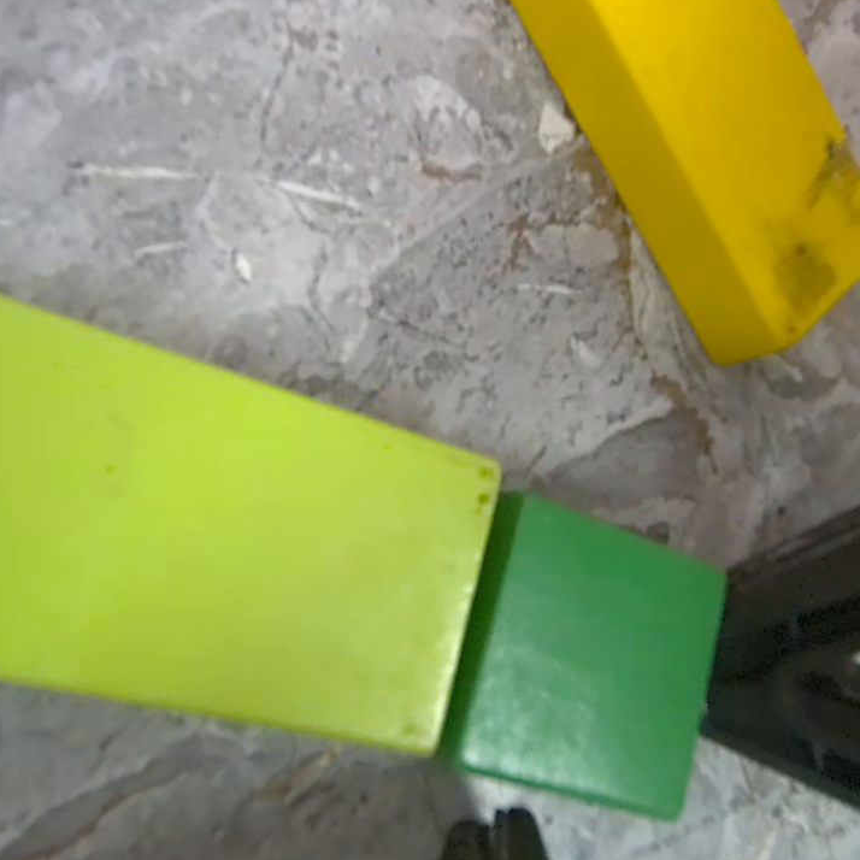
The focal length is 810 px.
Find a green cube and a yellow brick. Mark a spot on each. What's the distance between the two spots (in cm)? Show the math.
Green cube: at (583, 664), depth ≈ 8.9 cm
Yellow brick: at (702, 99), depth ≈ 10.5 cm
Difference in the image plane ≈ 6.6 cm
Depth difference = 10.5 − 8.9 = 1.6 cm
Straight-line distance = √(difference in the image plane² + depth difference²) = √(6.6² + 1.6²) = 6.8 cm
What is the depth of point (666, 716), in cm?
9.3
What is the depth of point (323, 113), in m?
0.099
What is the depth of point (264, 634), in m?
0.076
